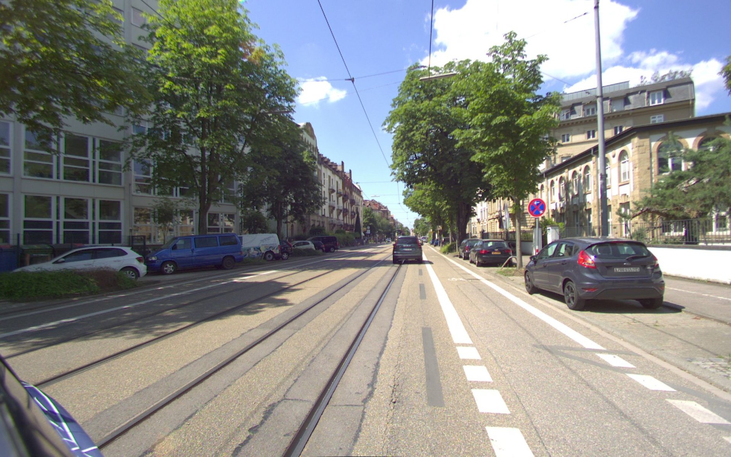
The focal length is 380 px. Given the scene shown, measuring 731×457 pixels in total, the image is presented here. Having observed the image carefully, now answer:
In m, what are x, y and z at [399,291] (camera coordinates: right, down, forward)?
(1.13, 1.77, 10.81)

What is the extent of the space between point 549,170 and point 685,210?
2423 cm

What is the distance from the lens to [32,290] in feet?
33.7

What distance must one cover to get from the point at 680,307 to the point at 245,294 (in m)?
9.99

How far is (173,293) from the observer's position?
11737 mm

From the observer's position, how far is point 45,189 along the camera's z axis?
21391 millimetres

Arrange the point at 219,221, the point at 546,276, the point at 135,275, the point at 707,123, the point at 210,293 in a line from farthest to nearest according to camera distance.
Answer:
the point at 219,221 > the point at 707,123 > the point at 135,275 > the point at 210,293 > the point at 546,276

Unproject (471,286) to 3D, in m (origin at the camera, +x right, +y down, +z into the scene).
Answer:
(3.56, 1.84, 12.17)

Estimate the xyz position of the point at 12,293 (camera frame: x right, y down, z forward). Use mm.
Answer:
(-9214, 1699, 10078)

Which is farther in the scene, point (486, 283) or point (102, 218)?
point (102, 218)

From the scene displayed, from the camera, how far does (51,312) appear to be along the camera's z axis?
8558mm

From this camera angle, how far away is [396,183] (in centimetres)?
3948

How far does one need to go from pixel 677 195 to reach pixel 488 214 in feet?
186

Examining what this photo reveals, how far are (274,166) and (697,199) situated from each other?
2688cm

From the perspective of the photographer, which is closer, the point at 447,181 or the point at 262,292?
the point at 262,292

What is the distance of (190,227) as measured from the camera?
33.0 m

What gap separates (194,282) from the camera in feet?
49.5

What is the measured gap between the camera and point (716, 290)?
9.35m

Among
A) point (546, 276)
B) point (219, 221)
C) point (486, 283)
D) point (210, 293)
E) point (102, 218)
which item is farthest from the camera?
point (219, 221)

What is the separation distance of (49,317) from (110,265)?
6104 mm

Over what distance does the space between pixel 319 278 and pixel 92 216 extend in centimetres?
1728

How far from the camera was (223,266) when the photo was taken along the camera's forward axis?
2024 centimetres
